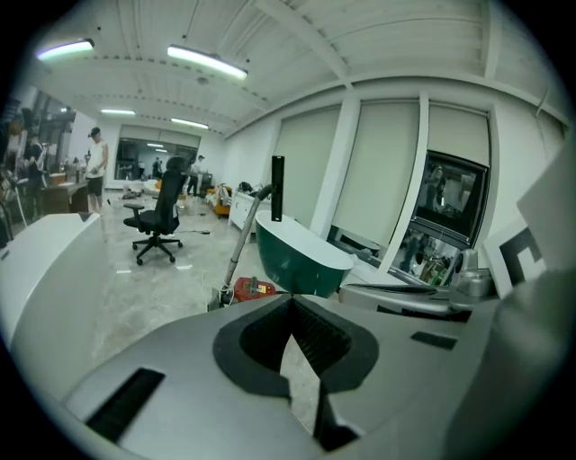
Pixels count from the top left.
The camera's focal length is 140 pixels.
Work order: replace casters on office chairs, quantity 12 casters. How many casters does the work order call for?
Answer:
The work order calls for 12 casters.
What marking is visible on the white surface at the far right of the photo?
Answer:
A bold black, angular marking is visible on the white surface.
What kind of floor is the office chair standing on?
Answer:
The office chair is standing on a glossy, pale floor.
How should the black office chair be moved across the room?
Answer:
Roll it gently on its casters.
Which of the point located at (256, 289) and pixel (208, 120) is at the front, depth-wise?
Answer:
That would be the point located at (256, 289).
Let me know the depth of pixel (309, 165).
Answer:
Approximately 2.11 metres.
